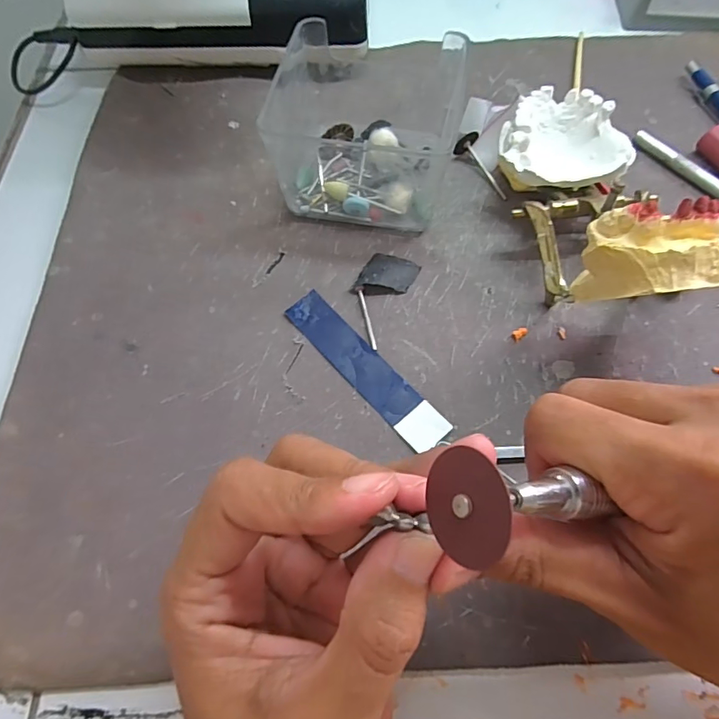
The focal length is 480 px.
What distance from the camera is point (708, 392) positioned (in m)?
0.13

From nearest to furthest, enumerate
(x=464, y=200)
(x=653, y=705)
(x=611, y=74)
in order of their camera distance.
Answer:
(x=653, y=705)
(x=464, y=200)
(x=611, y=74)

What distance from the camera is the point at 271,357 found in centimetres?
24.3

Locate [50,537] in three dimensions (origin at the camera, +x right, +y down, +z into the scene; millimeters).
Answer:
(-132, 77, 205)

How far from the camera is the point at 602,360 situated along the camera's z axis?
0.24m

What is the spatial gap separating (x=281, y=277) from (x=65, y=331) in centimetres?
11.5

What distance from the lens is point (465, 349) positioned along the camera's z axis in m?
0.24

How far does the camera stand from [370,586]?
116 millimetres

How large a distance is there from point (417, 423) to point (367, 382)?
0.03 m

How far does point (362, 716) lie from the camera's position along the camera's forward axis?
0.11m

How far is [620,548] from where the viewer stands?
129mm

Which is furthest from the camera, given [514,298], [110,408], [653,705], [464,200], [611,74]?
[611,74]

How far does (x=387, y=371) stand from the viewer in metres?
0.24

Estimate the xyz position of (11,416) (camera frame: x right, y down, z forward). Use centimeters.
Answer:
(-16.6, 2.7, 22.8)

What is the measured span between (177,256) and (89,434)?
0.11m

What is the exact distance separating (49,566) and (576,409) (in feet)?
0.70

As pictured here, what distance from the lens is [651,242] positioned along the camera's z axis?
18.3 centimetres

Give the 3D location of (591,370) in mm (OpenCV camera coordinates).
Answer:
(116, 5, 239)

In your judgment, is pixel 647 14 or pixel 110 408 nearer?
pixel 110 408

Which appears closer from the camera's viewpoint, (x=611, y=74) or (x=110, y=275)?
(x=110, y=275)

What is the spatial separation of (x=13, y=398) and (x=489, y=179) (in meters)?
0.29

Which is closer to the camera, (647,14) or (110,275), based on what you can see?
(110,275)

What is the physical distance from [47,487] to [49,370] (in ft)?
0.20
